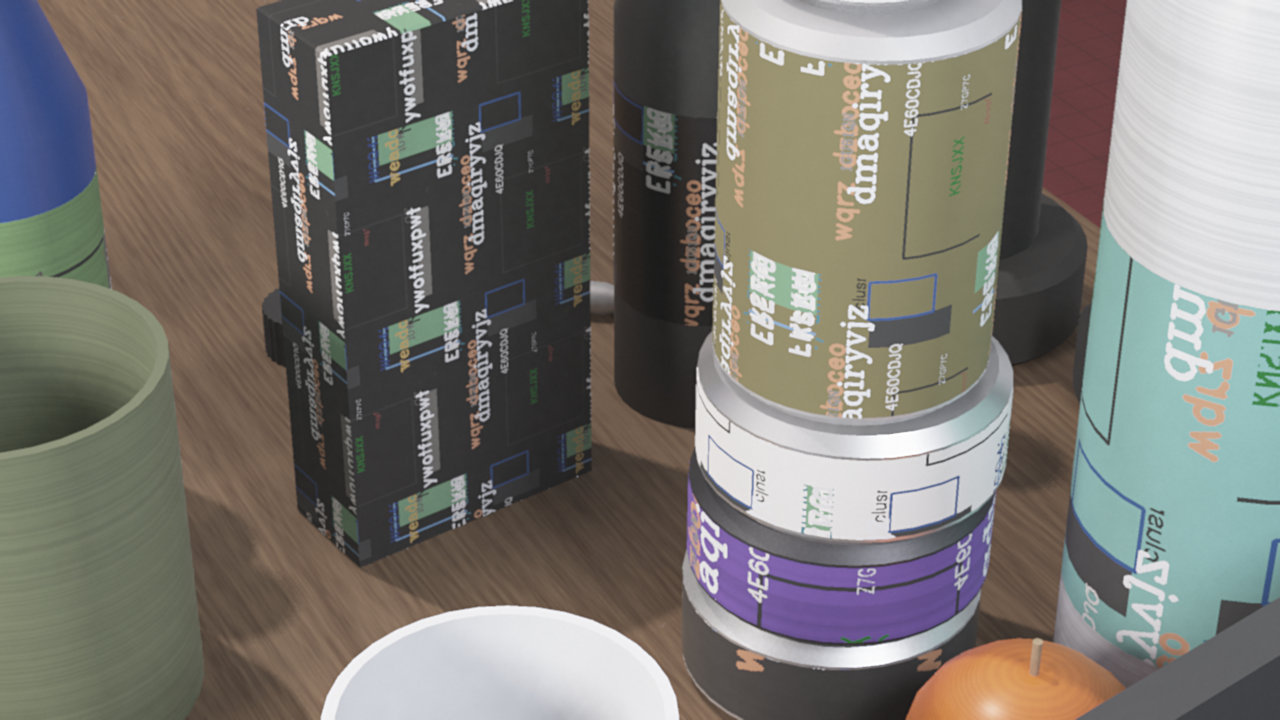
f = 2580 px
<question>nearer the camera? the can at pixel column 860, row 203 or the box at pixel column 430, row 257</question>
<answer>the can</answer>
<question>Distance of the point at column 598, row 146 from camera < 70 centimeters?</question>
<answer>no</answer>
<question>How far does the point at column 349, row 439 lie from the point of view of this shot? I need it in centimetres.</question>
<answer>76.2 centimeters</answer>
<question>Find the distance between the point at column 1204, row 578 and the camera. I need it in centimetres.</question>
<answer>66.6 centimeters</answer>
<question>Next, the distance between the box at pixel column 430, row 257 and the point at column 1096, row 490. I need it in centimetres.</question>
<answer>20.3 centimeters</answer>
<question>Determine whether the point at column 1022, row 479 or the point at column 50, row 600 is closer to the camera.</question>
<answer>the point at column 50, row 600</answer>
